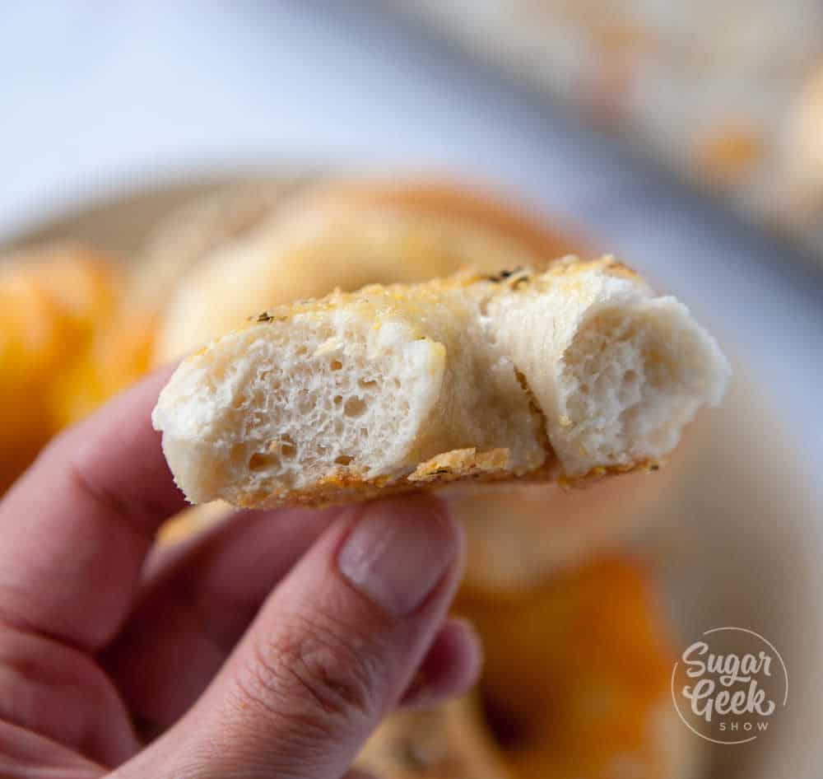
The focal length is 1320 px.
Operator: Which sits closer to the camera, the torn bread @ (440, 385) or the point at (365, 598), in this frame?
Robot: torn bread @ (440, 385)
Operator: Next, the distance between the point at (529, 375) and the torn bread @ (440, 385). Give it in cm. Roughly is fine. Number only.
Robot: 2
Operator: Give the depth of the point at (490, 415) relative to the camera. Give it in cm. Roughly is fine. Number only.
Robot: 19
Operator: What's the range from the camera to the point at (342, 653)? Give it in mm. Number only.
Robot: 203
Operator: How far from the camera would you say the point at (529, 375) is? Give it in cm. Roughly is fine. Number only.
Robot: 19
